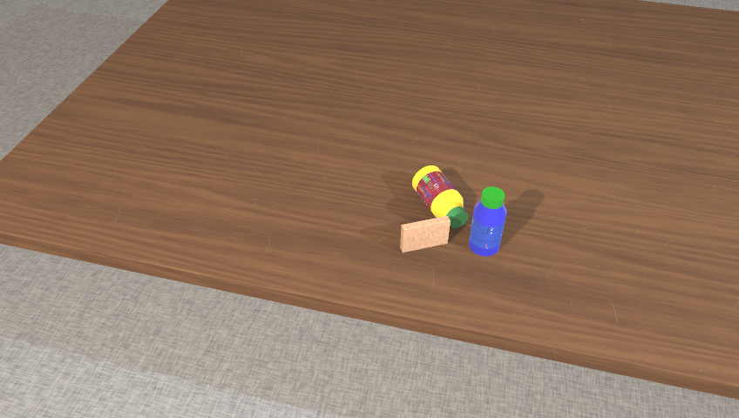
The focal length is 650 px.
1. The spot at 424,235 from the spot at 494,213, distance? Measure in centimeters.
10.4
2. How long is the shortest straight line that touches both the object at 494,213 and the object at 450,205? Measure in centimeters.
1.7
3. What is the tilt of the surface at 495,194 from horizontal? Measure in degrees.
0
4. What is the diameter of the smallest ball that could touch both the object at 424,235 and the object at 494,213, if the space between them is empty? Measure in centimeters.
3.0
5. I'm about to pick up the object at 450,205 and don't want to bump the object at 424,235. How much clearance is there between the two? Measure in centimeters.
0.9
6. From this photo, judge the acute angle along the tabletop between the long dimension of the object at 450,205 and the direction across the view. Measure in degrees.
65
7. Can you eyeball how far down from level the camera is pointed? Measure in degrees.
44
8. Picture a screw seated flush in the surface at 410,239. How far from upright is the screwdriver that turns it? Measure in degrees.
90
